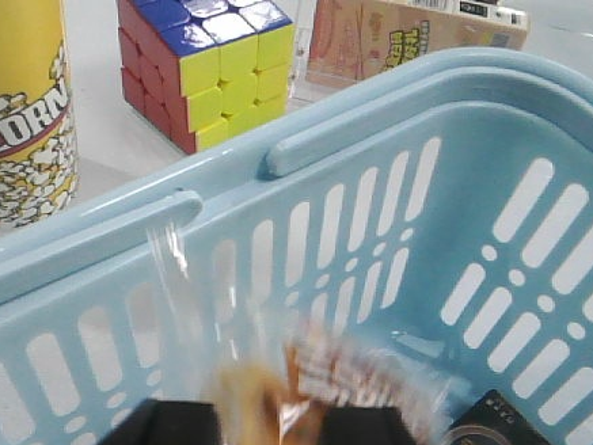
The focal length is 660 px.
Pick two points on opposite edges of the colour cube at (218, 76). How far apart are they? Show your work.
Physical size ≈ 12.8 cm
Endpoints: (122, 76), (288, 76)
Apparent size = 288 - 122 = 166 px
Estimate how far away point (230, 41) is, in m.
0.440
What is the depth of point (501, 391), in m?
0.380
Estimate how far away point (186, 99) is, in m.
0.447
